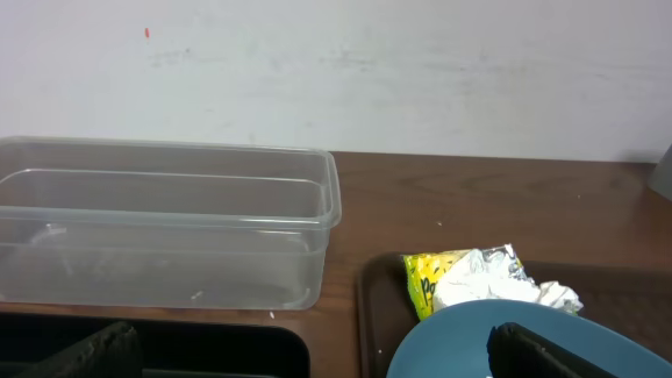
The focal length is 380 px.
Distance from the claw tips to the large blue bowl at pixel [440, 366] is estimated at 20 centimetres.
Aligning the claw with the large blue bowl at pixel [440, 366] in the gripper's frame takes 9 centimetres to the right and 14 centimetres down.
